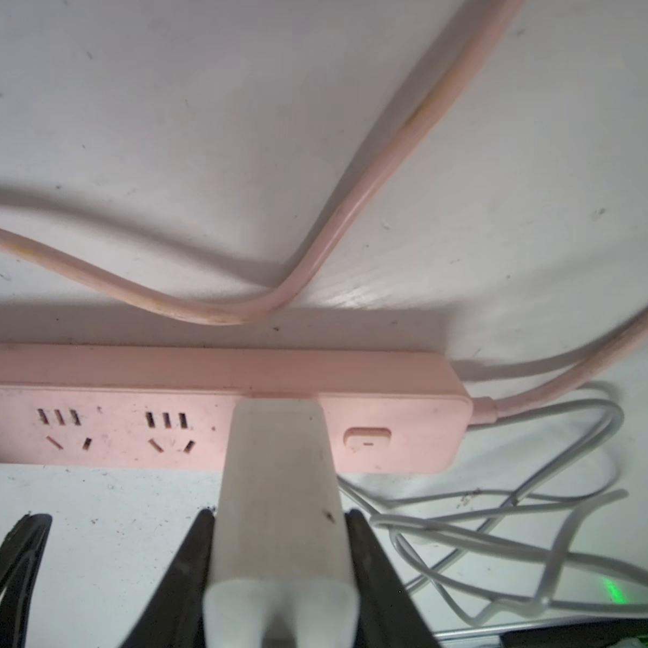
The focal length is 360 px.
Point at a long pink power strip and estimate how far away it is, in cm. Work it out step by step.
Pixel: (6, 403)
Endpoints: (169, 468), (172, 348)
Size in the image = √((172 - 169)² + (468 - 348)²) = 120 px
Physical size ≈ 4.7 cm
Distance from the camera = focal length · physical size / size in the image = 360 · 4.7 / 120 = 14.1 cm
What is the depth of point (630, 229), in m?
0.124
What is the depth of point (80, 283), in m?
0.127
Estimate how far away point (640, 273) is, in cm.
13.2
